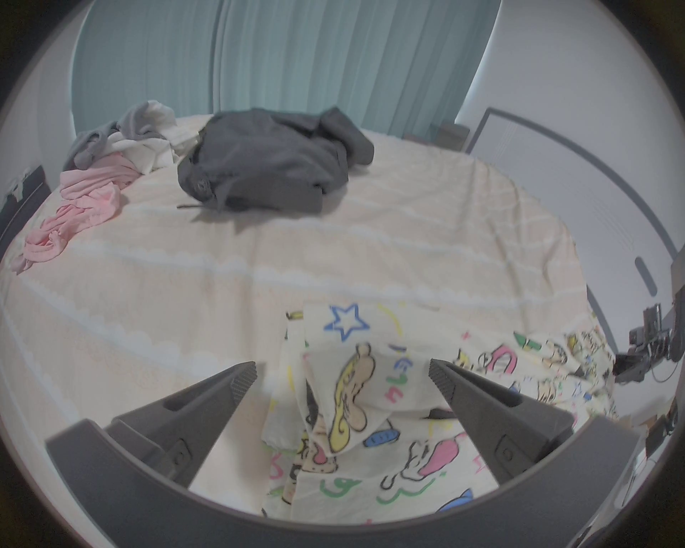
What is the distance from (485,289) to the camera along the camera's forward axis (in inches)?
7.70

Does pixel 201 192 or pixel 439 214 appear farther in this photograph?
pixel 439 214

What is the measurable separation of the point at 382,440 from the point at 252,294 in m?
0.125

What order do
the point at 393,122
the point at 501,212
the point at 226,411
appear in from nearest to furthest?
the point at 226,411
the point at 501,212
the point at 393,122

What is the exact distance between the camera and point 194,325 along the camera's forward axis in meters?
0.102

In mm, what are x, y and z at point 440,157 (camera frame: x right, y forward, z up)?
(439, 676, 515)

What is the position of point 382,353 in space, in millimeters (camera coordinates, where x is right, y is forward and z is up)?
(23, 96, -44)

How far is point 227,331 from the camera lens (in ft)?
0.348

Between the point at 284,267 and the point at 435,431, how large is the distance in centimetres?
15.9

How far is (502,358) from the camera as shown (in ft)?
0.384

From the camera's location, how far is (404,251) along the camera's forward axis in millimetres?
200

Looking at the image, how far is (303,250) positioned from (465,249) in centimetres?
22.7

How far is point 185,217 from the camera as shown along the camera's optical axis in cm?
16.1

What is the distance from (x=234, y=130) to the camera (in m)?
0.144

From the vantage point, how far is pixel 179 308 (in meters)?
0.105

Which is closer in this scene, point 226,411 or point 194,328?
point 226,411

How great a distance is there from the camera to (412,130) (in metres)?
1.198

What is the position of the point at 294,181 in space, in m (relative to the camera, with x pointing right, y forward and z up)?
(-0.043, 0.155, 0.084)

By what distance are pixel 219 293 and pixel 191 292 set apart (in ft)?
0.079

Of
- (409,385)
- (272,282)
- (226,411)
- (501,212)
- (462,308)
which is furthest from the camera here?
(501,212)

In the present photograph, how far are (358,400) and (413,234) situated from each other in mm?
203

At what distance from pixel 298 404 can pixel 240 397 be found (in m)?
0.033

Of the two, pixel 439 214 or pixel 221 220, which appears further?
pixel 439 214
